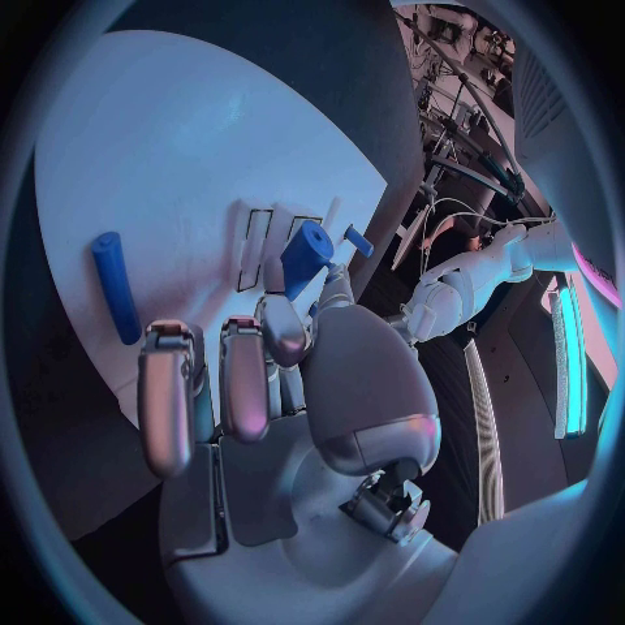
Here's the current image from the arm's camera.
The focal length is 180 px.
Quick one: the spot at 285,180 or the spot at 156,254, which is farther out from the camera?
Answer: the spot at 285,180
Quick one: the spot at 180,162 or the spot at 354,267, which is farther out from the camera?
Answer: the spot at 354,267
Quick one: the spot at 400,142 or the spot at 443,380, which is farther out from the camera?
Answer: the spot at 443,380
